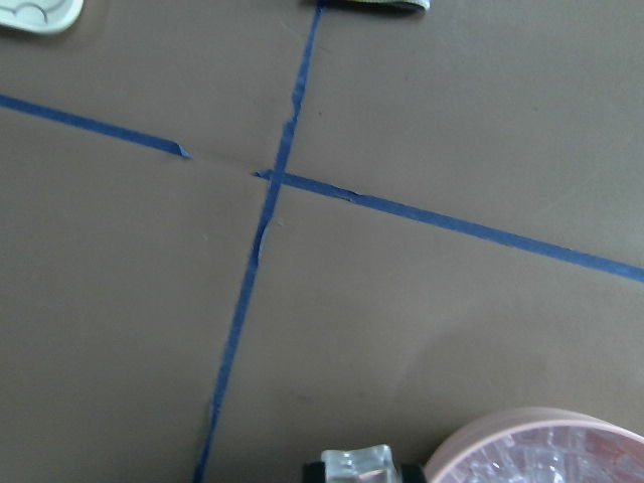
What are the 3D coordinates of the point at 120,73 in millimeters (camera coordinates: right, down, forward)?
(-171, -140, 392)

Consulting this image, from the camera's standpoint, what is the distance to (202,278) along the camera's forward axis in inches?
15.46

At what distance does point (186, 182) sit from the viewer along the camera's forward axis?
0.391 meters

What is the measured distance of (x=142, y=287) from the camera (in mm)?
398

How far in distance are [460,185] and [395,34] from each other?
13.1cm

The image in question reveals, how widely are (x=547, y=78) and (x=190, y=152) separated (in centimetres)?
29.2

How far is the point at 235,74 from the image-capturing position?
38.3cm

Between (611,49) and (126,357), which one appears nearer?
(611,49)

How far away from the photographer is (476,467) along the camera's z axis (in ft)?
1.055

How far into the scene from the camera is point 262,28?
380mm

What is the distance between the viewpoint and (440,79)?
369 millimetres

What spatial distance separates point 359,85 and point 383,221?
0.368 feet

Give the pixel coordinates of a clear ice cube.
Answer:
(356, 465)

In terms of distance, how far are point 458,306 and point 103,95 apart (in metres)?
0.345

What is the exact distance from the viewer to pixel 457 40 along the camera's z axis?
36.7cm

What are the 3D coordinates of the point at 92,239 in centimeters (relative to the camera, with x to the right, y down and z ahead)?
(-19.9, 0.0, 40.0)

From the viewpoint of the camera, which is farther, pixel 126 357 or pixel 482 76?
pixel 126 357
